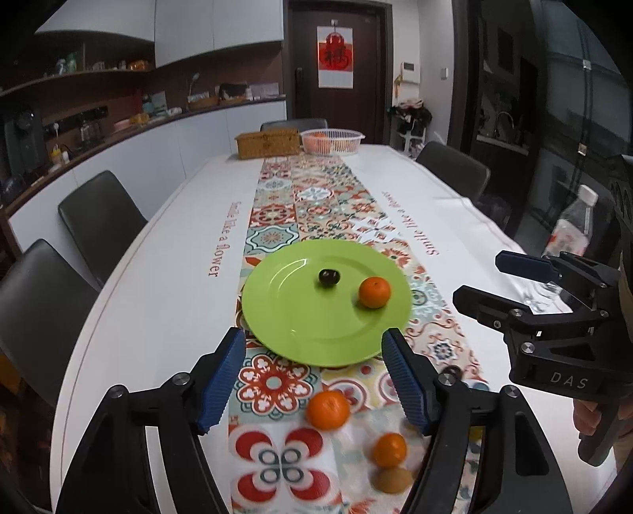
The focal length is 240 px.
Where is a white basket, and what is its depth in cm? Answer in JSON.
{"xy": [319, 141], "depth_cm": 86.6}
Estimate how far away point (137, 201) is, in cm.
104.1
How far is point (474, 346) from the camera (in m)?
0.252
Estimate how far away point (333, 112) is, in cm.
198.3
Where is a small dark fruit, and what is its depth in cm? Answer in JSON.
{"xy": [328, 277], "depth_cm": 32.0}
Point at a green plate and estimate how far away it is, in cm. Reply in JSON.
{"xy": [311, 324], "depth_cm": 28.8}
